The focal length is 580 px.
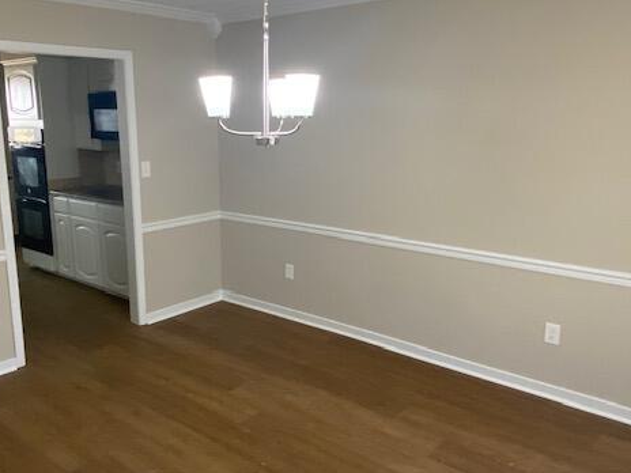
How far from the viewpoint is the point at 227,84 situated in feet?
7.31

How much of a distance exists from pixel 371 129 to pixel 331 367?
161 cm

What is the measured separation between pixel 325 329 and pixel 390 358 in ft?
2.11

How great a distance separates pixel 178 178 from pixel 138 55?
978 mm

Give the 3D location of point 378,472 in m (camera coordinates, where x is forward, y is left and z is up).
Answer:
(2.75, -0.30, -1.12)

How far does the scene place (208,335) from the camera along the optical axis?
4.32 m

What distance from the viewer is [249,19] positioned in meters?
4.42

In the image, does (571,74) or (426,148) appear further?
(426,148)

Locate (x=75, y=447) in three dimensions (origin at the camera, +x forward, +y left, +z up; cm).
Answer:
(286, 121, -107)

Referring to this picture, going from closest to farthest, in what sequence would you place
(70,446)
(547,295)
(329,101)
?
(70,446) → (547,295) → (329,101)

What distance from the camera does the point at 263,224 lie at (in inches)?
184

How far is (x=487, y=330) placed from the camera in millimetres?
3657

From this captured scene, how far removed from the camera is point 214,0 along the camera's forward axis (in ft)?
12.6

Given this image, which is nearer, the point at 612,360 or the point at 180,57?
the point at 612,360

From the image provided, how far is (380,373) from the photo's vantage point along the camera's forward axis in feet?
12.3

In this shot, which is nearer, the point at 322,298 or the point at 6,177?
the point at 6,177

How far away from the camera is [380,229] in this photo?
401cm

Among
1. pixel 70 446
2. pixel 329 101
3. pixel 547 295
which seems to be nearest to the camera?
pixel 70 446

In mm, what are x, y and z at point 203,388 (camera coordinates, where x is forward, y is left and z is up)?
(3501, 688, -928)

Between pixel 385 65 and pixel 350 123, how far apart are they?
1.47ft

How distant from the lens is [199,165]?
4.69 meters

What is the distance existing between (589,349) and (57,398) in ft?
10.0

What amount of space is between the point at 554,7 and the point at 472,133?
0.77m
